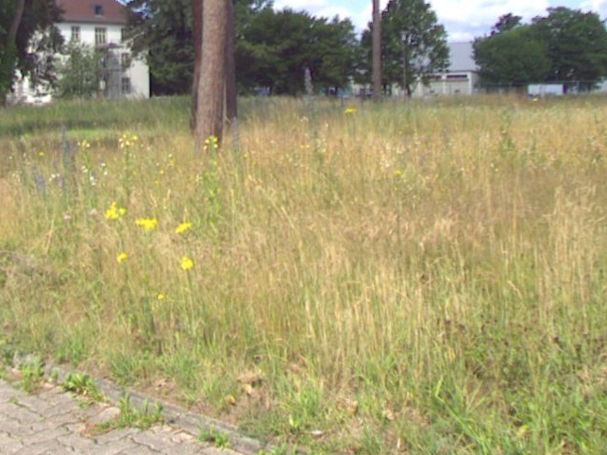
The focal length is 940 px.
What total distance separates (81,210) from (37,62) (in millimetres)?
58106

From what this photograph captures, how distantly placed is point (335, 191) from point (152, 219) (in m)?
1.83

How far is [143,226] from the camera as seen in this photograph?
7560 mm

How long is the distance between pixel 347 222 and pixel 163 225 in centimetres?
174

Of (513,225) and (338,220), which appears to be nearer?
(513,225)

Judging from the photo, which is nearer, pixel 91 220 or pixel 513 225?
pixel 513 225

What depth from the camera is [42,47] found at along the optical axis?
62.1 meters

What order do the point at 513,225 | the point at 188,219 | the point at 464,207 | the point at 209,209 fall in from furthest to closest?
1. the point at 209,209
2. the point at 188,219
3. the point at 464,207
4. the point at 513,225

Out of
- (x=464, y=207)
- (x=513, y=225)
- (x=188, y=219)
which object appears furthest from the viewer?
(x=188, y=219)

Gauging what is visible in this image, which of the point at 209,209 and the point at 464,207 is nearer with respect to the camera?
the point at 464,207

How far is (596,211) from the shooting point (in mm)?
5980

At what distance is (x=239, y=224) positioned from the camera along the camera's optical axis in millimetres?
7401

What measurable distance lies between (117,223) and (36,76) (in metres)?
58.3

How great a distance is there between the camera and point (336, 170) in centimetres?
806

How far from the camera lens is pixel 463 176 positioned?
8167 millimetres

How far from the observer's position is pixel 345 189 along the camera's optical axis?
25.6 ft

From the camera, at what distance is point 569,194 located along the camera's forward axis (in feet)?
23.1

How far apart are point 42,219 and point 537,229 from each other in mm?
3574

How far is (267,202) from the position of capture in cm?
687

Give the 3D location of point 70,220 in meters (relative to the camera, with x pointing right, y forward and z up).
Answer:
(-1.75, 6.96, 0.04)

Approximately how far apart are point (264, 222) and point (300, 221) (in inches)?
29.4

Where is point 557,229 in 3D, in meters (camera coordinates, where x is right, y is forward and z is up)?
(1.48, 5.99, 0.01)

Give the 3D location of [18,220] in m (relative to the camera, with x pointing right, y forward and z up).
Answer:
(-2.26, 7.29, 0.03)
